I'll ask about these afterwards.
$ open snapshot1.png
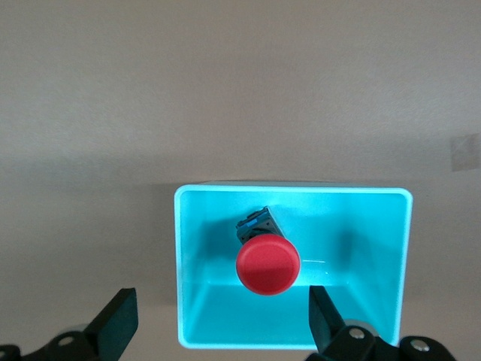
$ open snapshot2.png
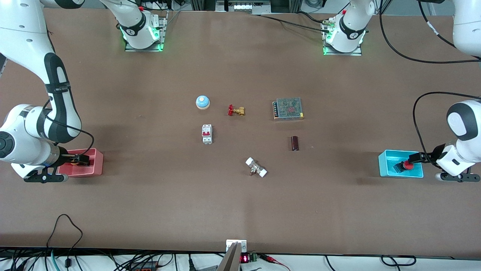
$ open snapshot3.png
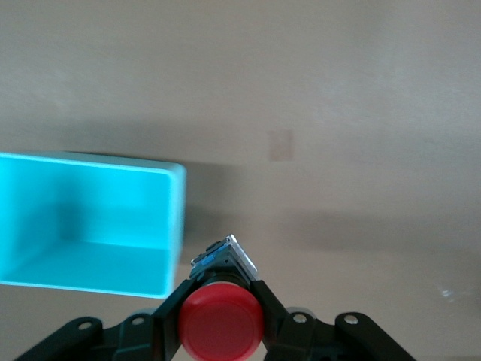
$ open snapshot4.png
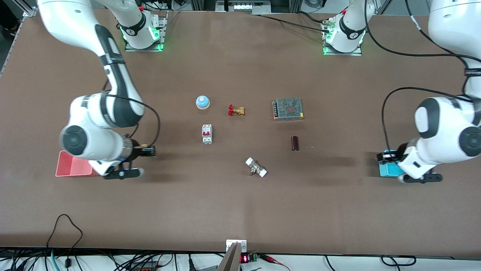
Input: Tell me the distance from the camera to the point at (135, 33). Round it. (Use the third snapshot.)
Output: The distance between the lens and the point at (135, 33) is 26 cm.
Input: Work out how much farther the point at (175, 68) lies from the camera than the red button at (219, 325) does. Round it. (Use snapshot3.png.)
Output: The additional distance from the camera to the point at (175, 68), beyond the red button at (219, 325), is 14 cm.
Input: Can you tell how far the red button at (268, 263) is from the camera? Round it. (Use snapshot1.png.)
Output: From the lens, the red button at (268, 263) is about 17 cm away.
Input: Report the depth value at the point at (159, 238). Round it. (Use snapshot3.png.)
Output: The image puts the point at (159, 238) at a depth of 30 cm.
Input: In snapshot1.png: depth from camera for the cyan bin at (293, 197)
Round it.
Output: The cyan bin at (293, 197) appears at a camera distance of 25 cm.
